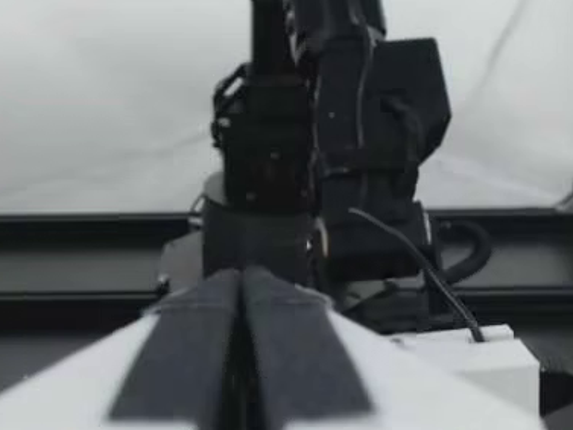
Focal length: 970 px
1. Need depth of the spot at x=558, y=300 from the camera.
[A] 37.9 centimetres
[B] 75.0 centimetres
B
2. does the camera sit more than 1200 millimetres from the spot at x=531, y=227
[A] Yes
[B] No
B
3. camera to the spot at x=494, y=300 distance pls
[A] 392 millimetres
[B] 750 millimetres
B
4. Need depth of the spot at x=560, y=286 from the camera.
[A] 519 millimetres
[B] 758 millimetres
B
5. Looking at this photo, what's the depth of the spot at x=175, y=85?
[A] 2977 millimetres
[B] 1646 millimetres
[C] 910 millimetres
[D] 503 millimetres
C
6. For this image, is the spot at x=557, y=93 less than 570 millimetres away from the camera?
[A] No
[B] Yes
A
